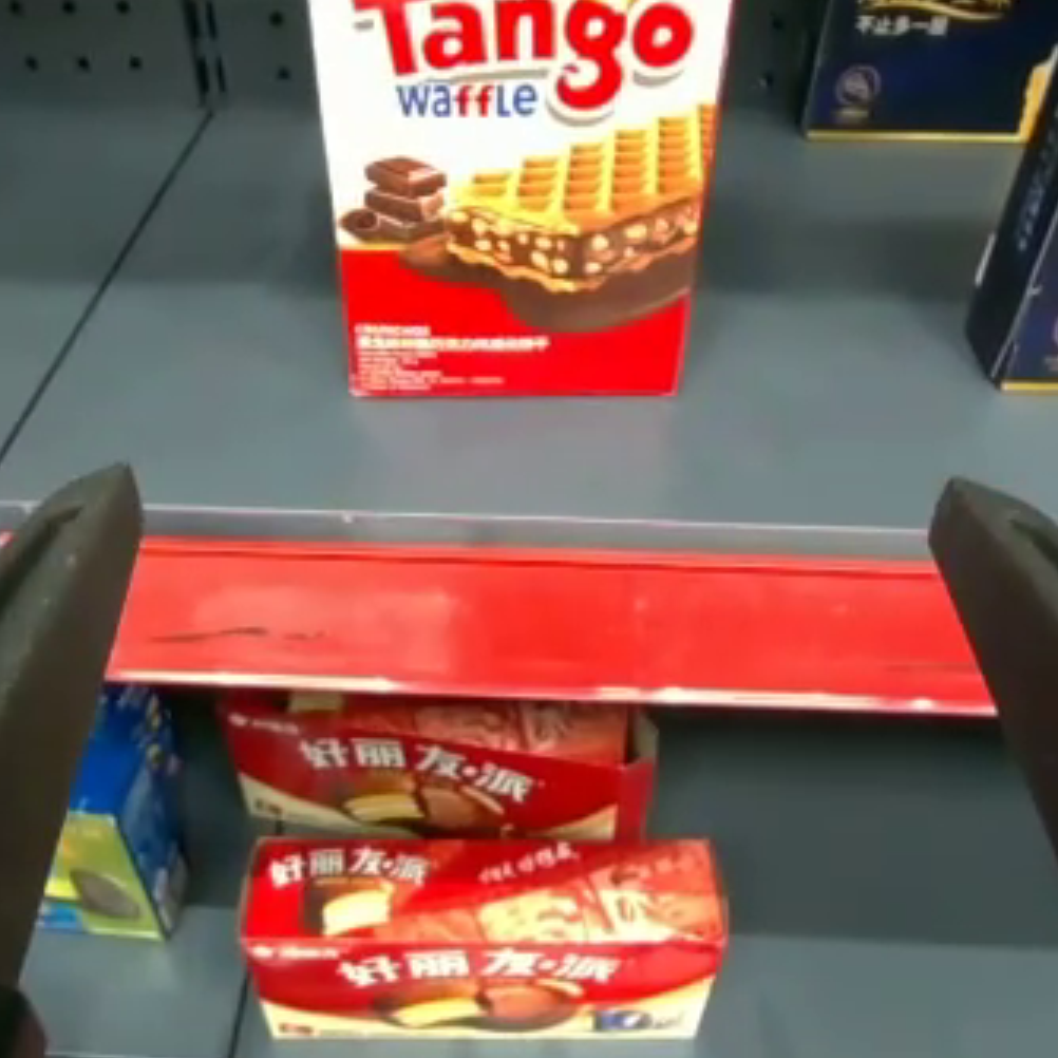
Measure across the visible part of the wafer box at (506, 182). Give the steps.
True size ≈ 9.6 cm
Edge pixels: (331, 182), (711, 182)
Apparent size = 711 - 331 = 380 px
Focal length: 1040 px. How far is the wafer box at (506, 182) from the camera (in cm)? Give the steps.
Distance = focal length · true size / apparent size = 1040 · 9.6 / 380 = 26.3 cm
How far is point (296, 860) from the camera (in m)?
0.520
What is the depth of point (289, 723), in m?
0.591
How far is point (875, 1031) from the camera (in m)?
0.560
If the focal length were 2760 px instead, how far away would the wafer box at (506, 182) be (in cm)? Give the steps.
Distance = focal length · true size / apparent size = 2760 · 9.6 / 380 = 69.7 cm
